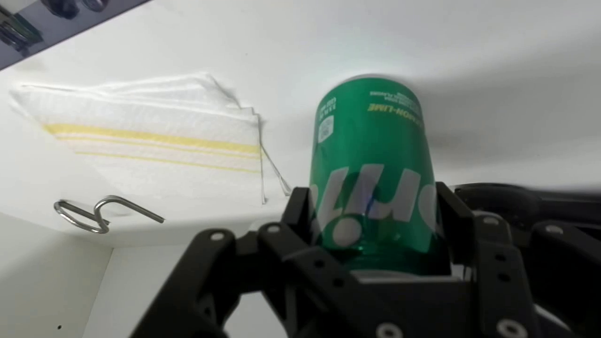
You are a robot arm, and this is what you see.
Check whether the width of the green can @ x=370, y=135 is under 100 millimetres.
Yep
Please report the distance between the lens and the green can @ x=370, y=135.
Approximately 14.8 centimetres.
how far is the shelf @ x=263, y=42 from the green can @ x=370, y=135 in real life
Just about 6.6 centimetres.
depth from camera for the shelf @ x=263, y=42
The shelf @ x=263, y=42 sits about 15.9 centimetres away.
